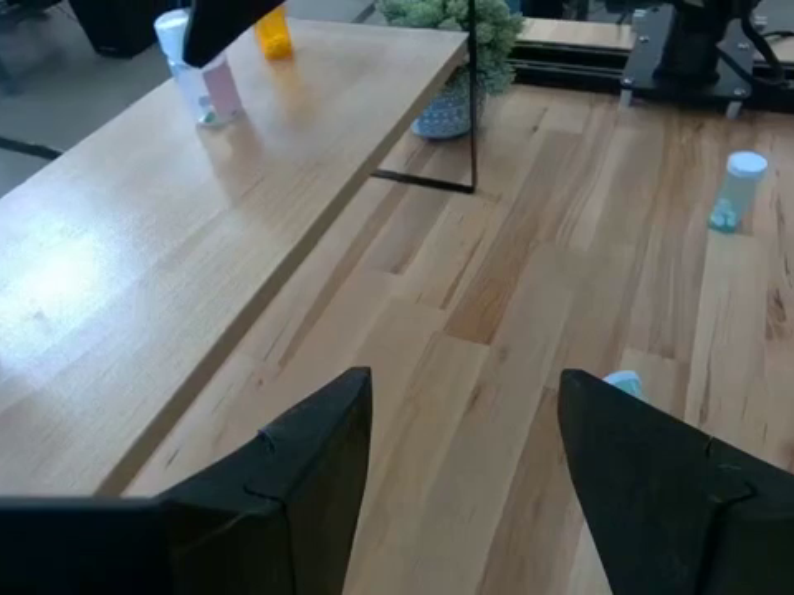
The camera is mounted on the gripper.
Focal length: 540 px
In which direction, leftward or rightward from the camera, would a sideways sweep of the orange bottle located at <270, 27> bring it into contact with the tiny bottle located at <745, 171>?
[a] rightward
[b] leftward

[a]

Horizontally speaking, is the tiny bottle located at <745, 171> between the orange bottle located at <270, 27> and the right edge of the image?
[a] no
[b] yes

[b]

